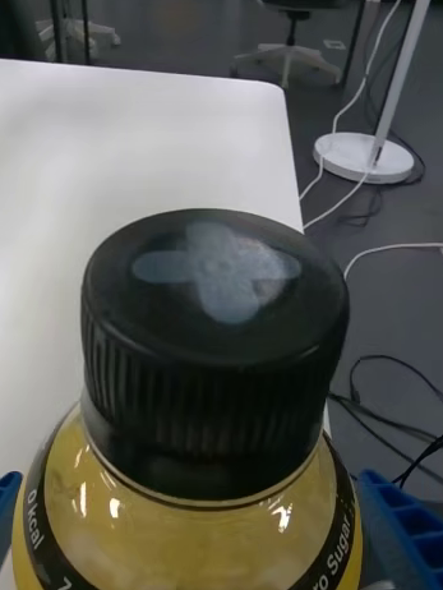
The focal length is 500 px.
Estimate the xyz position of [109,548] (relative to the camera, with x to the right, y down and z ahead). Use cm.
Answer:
(-2.4, 5.3, 10.0)

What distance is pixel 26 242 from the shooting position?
420mm

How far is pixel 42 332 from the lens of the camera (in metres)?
0.34

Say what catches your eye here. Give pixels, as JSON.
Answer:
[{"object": "cap", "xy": [213, 313]}]

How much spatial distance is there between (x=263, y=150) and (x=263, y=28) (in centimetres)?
426.1

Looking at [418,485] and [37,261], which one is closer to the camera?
[37,261]

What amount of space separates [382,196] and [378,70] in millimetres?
1693

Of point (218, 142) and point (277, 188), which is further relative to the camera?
point (218, 142)

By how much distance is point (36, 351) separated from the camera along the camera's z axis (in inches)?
12.71

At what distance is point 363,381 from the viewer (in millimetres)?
1341

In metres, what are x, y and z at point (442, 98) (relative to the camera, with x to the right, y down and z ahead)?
(1.331, -1.177, 3.212)

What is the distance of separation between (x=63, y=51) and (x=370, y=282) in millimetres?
1933

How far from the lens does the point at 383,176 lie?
7.377ft

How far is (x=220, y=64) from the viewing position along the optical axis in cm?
351.9

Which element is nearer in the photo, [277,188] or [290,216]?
[290,216]

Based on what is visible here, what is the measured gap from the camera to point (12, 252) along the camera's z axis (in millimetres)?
407

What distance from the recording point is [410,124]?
2844mm

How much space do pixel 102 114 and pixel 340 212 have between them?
5.046 feet
